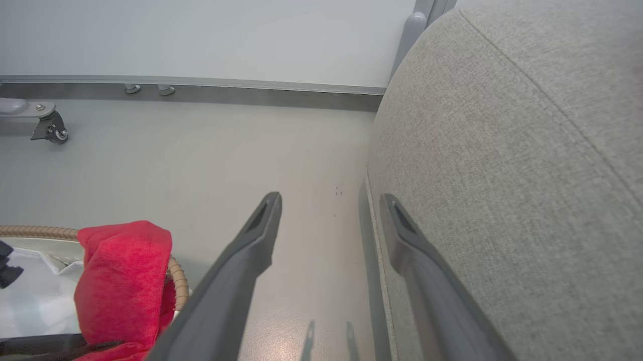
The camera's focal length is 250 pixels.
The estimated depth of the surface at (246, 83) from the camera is 56 cm.
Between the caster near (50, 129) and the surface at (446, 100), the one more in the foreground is the surface at (446, 100).
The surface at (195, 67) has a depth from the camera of 53 cm.
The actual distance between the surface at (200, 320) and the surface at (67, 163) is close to 65 cm.
